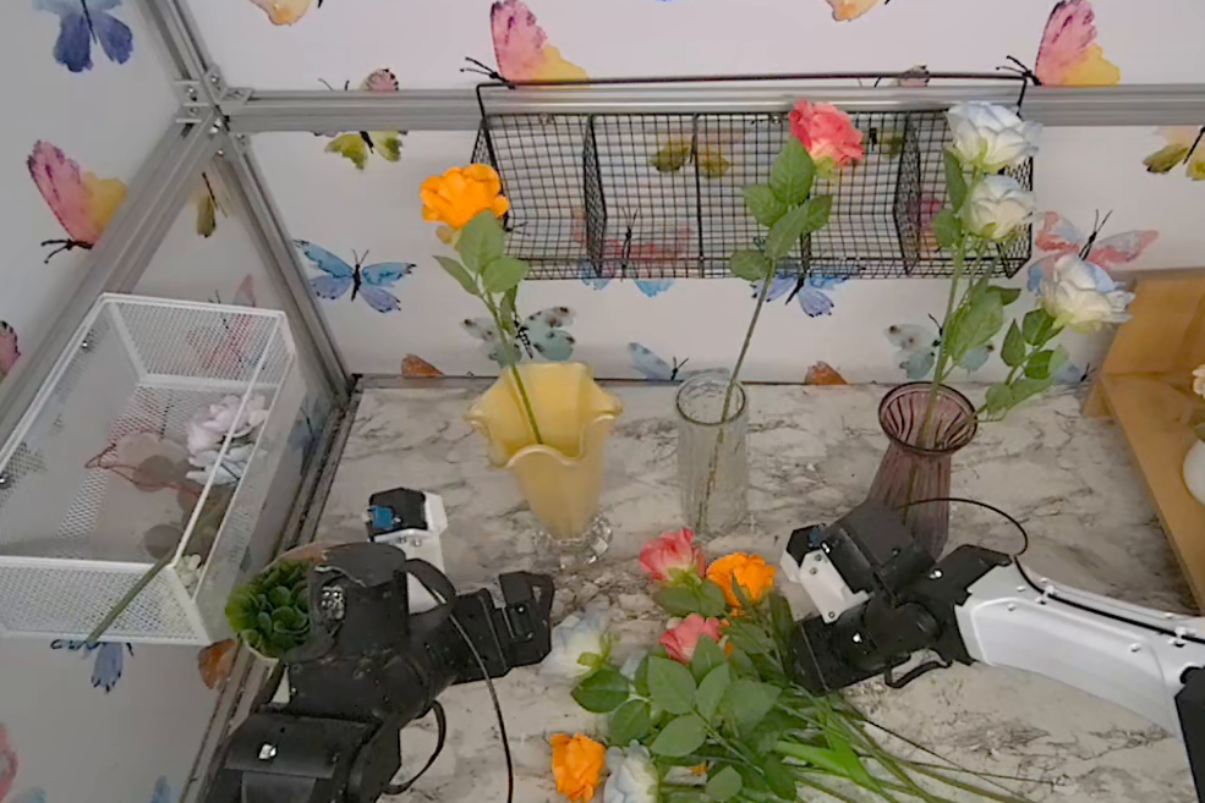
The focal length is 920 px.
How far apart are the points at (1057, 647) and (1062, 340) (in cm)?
33.3
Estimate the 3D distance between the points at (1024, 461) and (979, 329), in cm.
31.6
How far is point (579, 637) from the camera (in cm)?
89.1
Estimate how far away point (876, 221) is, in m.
1.033
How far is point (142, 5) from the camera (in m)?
0.855
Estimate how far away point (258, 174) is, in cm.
102.5
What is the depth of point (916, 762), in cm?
90.0
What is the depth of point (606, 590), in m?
1.034
